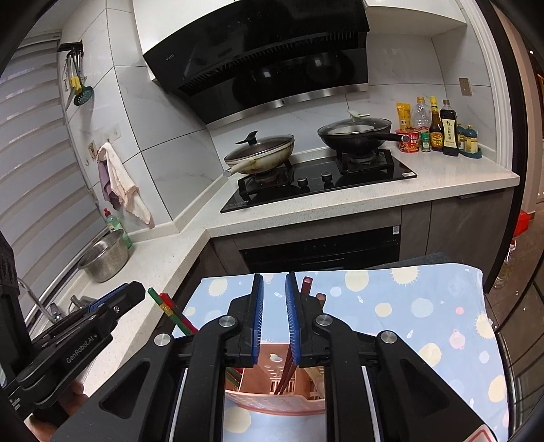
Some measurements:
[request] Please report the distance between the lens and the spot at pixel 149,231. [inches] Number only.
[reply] 31.5
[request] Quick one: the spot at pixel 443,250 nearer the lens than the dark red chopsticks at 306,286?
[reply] no
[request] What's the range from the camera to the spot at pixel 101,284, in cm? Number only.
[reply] 62.2
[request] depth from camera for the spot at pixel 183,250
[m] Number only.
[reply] 0.645
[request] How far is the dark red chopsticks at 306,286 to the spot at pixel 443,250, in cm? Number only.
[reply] 81.1
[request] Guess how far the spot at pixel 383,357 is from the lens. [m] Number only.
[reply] 0.056
